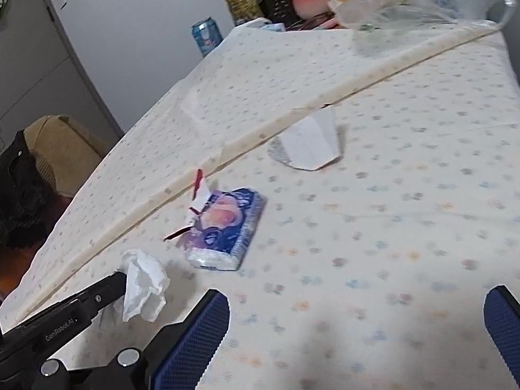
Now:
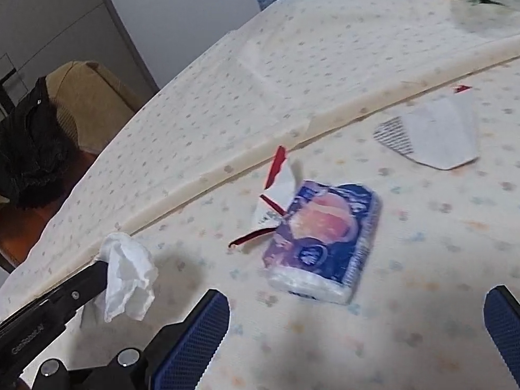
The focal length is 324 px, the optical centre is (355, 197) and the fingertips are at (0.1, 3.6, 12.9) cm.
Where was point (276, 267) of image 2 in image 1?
[191, 249]
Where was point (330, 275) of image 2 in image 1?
[222, 249]
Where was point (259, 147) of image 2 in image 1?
[188, 172]
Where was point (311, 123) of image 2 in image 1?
[223, 151]
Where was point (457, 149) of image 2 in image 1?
[320, 153]
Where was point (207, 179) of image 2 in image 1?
[154, 200]
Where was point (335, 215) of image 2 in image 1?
[228, 209]
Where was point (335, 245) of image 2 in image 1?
[226, 228]
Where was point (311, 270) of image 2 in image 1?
[212, 248]
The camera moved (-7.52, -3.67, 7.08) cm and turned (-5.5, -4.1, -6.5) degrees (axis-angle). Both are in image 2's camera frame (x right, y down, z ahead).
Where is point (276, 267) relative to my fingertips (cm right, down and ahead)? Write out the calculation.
In image 1: (191, 249)
Lens distortion: large, but it has little effect on this depth
Corrected for the turn = (191, 249) rotated by (5.5, 4.1, 6.5) degrees = (217, 200)
Disparity in y = 200 - 267 = -67 px
Pixels from centre = 200 - 197 = 3 px
Depth = (focal length · move down - pixels from centre · move ahead) / disparity = (324 · (-3.67) - 3 · 7.08) / (-67) = (-1189.08 - 21.24) / (-67) = -1210.32 / (-67) = 18.1 cm
Right of the camera ≈ -4.6 cm
Down from the camera ≈ 4.0 cm
From the fingertips = (right, down, depth) - fingertips = (-4.6, 4.0, 18.1) - (0.1, 3.6, 12.9) = (-4.7, 0.4, 5.2) cm
If I closed now, would that point be between the fingertips? no
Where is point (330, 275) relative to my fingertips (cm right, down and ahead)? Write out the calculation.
In image 1: (222, 249)
Lens distortion: too large to triangulate
Depth by eye ≈ 17.5 cm
Right of the camera = (x - centre x) · depth / focal length = (330 - 355) · 17.5 / 324 = -1.4 cm
Down from the camera = (y - centre y) · depth / focal length = (275 - 197) · 17.5 / 324 = 4.2 cm
From the fingertips = (right, down, depth) - fingertips = (-1.4, 4.2, 17.5) - (0.1, 3.6, 12.9) = (-1.5, 0.6, 4.6) cm
If I closed now, would that point be between the fingertips? no
